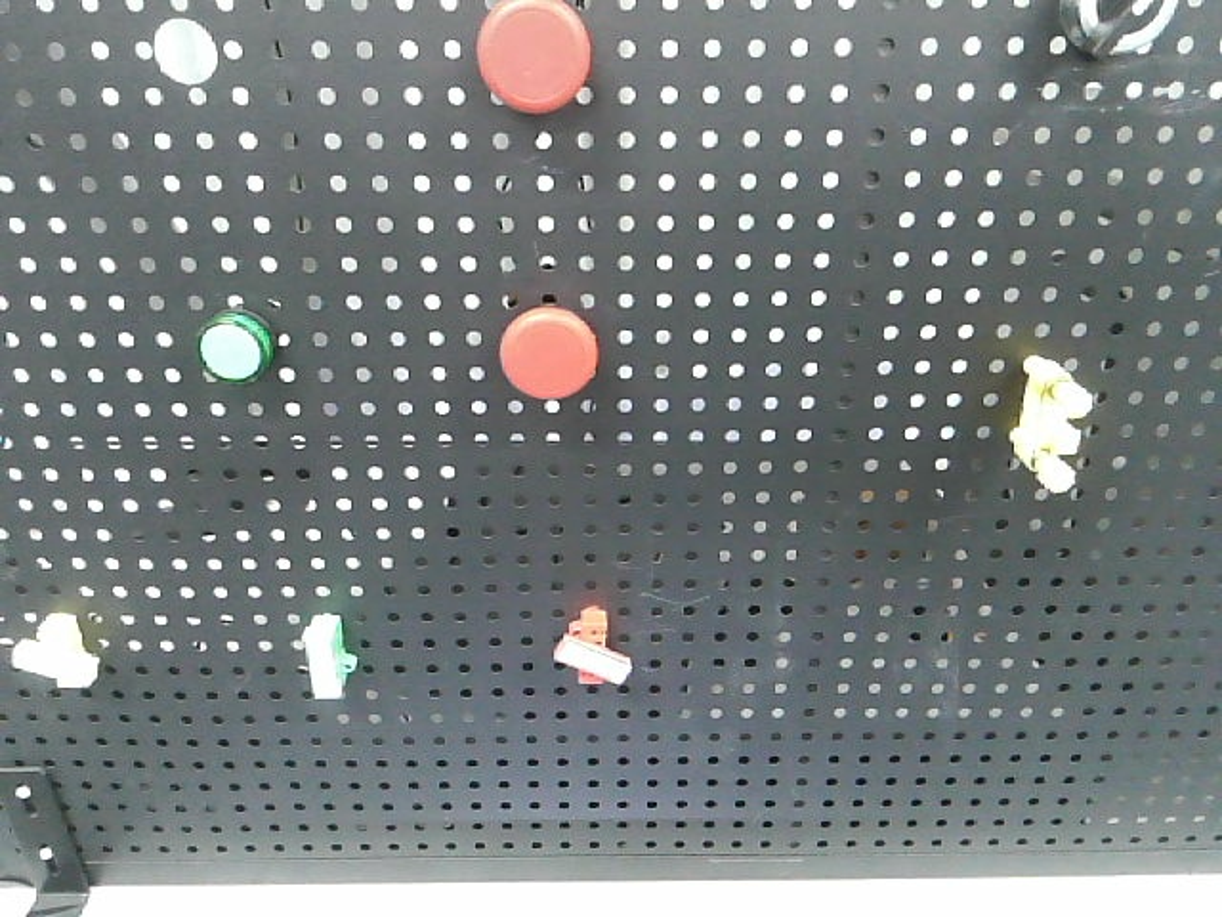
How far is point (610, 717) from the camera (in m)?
0.483
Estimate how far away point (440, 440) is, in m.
0.410
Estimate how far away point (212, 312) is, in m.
0.385
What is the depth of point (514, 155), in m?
0.359
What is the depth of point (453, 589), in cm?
44.3
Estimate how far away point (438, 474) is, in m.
0.417
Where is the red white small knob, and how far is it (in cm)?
(585, 648), 44.6 cm
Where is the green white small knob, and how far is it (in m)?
(331, 661), 0.442 m
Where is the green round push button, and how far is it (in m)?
(235, 346), 0.378 m
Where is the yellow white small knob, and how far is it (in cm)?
(60, 652), 44.7 cm
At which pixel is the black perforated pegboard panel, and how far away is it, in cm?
(440, 438), 41.0 cm
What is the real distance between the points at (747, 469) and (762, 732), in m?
0.156
